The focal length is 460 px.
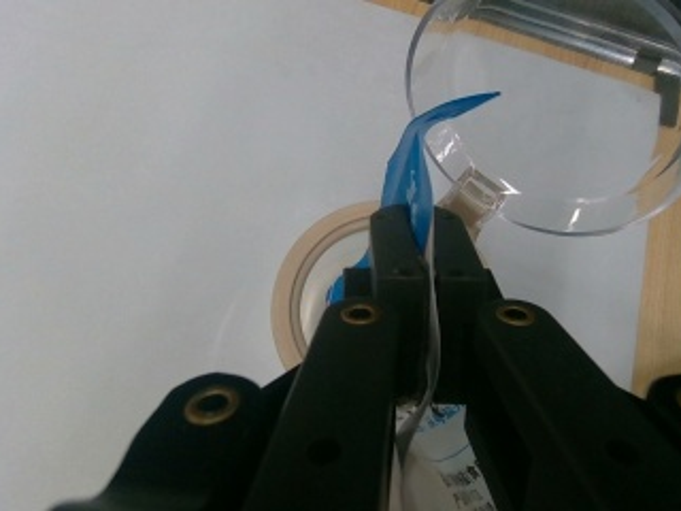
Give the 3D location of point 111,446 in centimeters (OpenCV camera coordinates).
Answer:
(-11.0, 9.2, 23.2)

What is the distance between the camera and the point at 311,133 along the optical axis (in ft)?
0.91

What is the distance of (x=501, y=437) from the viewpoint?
70mm

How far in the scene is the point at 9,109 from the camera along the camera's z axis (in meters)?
0.28

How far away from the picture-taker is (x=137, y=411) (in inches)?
9.31

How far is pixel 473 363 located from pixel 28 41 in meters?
0.33

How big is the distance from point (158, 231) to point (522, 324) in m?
0.23

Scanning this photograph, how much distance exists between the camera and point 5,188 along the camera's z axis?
26.5cm

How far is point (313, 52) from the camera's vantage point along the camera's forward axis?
0.29 meters

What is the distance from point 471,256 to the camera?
0.09 metres

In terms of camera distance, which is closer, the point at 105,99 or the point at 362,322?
the point at 362,322

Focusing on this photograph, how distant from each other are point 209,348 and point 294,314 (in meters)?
0.10

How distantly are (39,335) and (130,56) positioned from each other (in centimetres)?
16.8

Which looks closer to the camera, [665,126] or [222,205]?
[222,205]

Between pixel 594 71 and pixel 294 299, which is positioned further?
pixel 594 71

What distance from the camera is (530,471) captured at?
0.06 metres

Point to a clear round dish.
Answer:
(571, 118)

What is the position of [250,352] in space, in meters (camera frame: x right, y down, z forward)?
(-0.046, 0.050, 0.245)
